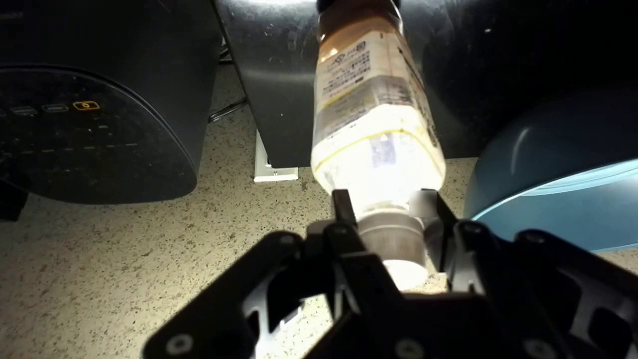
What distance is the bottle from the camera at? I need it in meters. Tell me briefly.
That's 0.173 m.

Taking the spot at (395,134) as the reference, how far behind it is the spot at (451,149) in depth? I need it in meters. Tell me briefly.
Depth difference is 0.311 m.

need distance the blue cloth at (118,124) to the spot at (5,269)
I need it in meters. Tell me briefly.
I don't see the blue cloth anywhere in the frame.

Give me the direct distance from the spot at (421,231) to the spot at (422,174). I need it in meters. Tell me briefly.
Just about 0.028 m.

